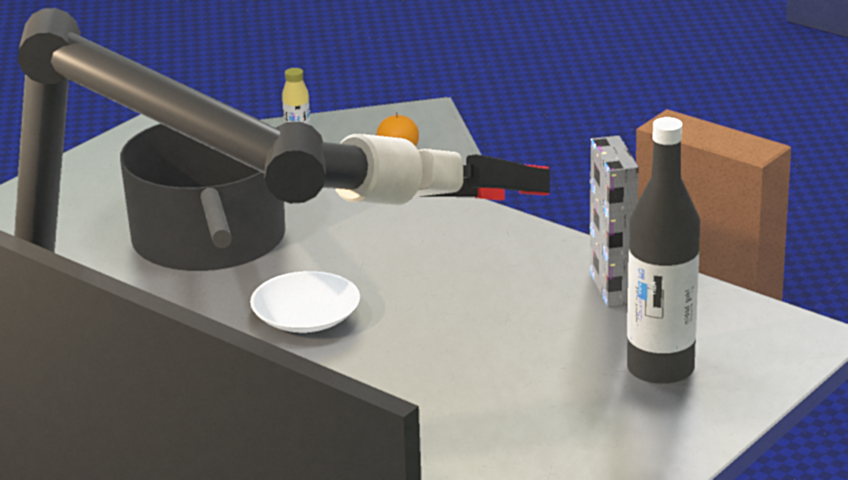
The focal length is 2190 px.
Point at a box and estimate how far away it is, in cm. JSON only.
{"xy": [611, 216], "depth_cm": 251.2}
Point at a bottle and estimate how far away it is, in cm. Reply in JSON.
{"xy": [663, 268], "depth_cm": 235.4}
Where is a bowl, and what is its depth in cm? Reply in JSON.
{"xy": [305, 301], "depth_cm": 259.5}
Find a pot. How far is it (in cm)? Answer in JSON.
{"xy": [187, 213], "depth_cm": 263.2}
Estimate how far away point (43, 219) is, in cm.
210.0
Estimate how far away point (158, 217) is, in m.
2.648
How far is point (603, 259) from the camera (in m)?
2.563
